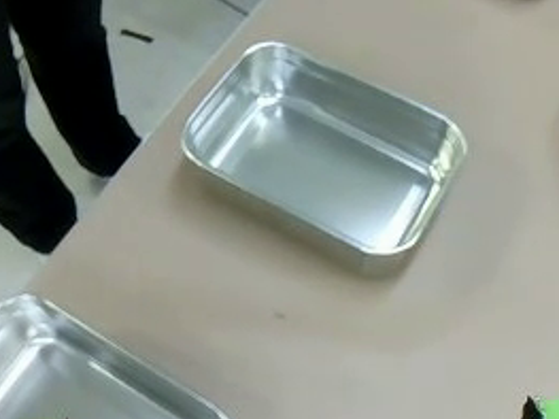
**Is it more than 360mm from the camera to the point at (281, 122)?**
yes

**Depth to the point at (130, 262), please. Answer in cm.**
55.3cm or so.

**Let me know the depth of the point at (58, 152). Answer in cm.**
171.2cm from the camera.

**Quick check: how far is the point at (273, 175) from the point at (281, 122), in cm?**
It's about 5.0cm.

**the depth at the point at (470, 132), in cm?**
Approximately 61.4cm.

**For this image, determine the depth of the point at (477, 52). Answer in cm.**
Roughly 65.8cm.

